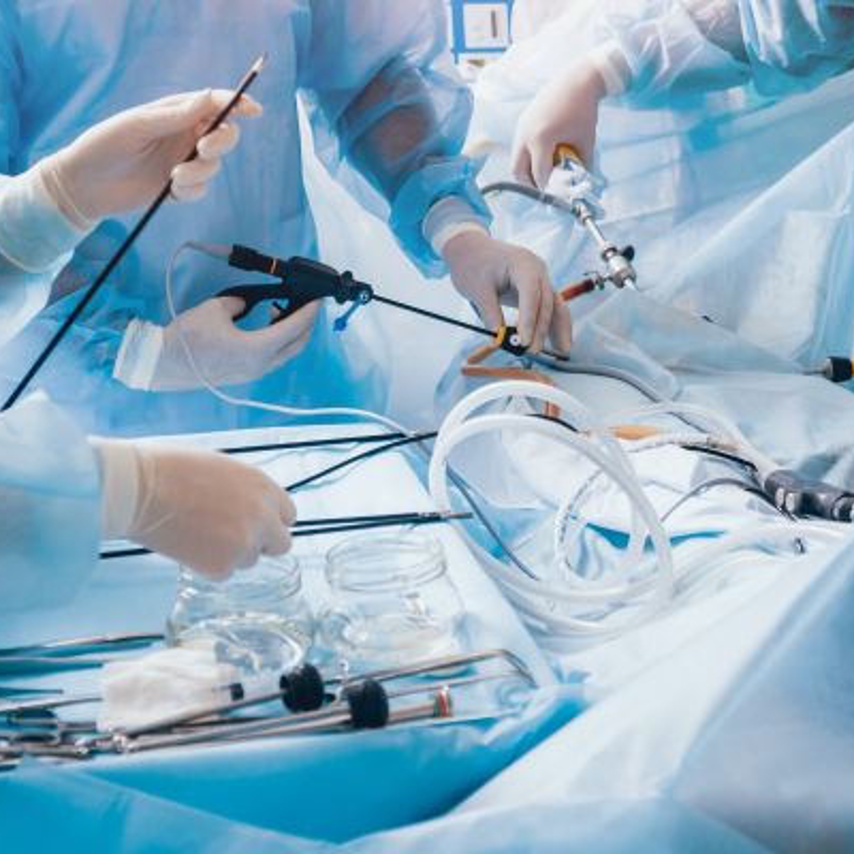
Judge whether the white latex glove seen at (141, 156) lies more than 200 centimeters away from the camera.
No.
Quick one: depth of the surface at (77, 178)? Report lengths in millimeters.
Estimated at 1528 millimeters.
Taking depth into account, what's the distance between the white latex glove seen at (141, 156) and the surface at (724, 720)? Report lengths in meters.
About 0.706 meters, straight-line.
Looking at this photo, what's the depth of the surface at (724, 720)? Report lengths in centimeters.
Estimated at 109.2 centimeters.
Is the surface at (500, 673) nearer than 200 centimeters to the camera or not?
Yes.
